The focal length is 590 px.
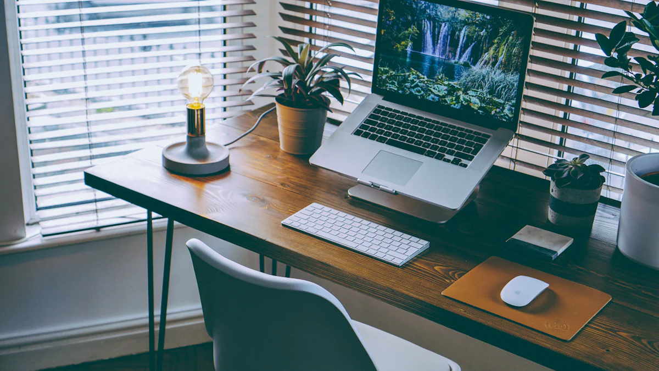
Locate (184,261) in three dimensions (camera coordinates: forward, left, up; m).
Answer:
(2.03, 0.49, -0.26)

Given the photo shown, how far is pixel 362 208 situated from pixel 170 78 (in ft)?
2.80

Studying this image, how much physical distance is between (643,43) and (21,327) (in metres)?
1.90

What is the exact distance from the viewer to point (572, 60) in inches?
59.3

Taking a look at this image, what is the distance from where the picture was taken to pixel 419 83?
145 centimetres

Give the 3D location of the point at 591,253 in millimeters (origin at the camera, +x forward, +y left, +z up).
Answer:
(1199, -528, -137)

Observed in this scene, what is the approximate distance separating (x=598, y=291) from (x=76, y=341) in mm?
1588

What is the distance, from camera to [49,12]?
5.31ft

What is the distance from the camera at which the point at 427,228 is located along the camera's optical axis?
127 centimetres

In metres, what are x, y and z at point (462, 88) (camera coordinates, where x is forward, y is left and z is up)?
(1.39, -0.31, 0.23)

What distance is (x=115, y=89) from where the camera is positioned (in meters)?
1.78

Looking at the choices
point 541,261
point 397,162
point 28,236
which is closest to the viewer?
point 541,261

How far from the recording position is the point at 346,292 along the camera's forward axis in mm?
2018

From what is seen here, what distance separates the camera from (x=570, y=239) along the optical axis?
4.02 feet

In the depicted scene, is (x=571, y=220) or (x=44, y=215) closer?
(x=571, y=220)

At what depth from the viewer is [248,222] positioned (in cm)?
124

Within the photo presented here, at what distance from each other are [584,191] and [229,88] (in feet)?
3.93

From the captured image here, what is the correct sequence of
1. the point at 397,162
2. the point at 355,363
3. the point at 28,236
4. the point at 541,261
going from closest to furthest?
1. the point at 355,363
2. the point at 541,261
3. the point at 397,162
4. the point at 28,236

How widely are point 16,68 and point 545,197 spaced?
1.43 m

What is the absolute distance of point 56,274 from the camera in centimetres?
184

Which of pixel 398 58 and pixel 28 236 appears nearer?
pixel 398 58

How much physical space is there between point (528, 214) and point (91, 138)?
4.14 feet

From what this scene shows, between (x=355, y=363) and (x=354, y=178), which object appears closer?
(x=355, y=363)
